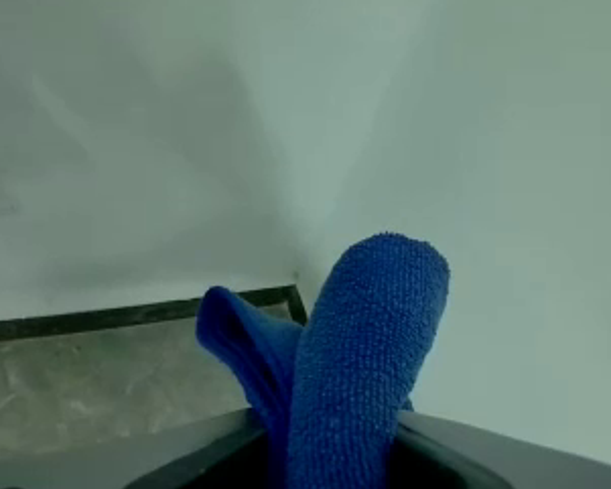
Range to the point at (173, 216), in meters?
Maybe 0.486 m.

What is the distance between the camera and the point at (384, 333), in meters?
Its depth is about 0.082 m.

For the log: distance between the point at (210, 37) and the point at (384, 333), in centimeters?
It's about 37.2 cm.

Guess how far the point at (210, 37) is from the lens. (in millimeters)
309 mm, roughly.

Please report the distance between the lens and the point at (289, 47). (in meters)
That's 0.350 m.

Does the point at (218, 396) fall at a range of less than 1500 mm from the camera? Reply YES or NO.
YES.

